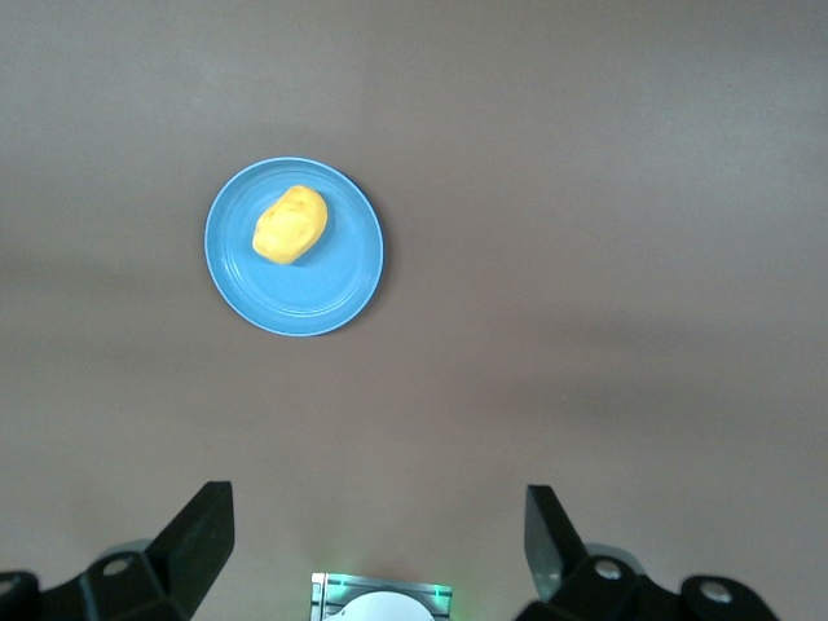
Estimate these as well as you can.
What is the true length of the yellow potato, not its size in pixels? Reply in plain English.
I make the yellow potato about 0.088 m.
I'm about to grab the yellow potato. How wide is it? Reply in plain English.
It measures about 0.059 m.
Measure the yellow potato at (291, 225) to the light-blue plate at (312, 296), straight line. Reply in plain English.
It's about 0.097 m.
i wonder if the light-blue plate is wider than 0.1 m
Yes
